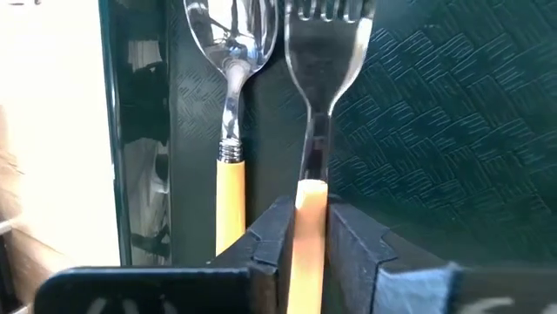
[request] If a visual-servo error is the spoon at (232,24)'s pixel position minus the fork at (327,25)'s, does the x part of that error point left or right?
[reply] left
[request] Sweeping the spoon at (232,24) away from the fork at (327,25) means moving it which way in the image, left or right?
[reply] left
